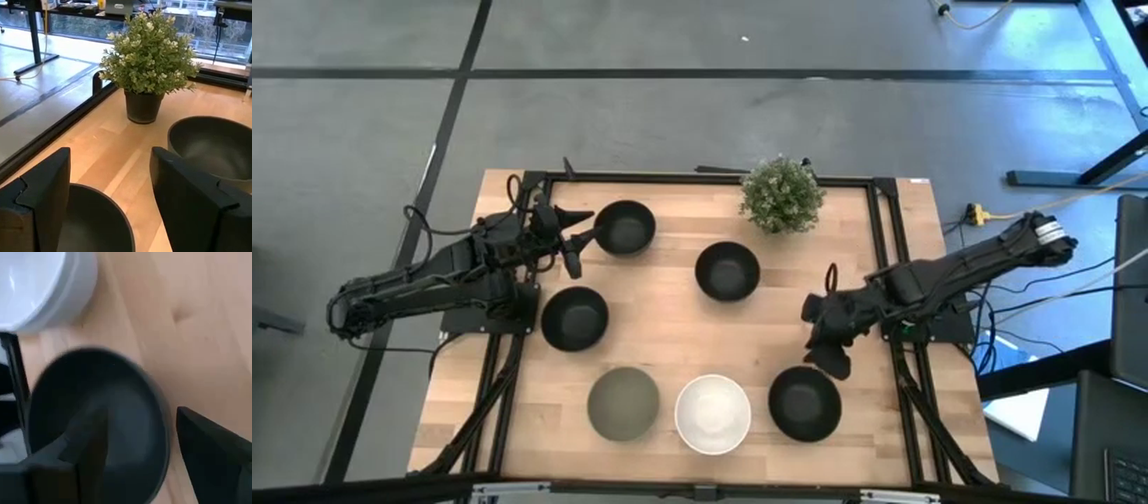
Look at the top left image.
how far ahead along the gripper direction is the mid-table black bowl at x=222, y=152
About 290 mm
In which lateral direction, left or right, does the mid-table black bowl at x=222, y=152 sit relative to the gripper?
Right
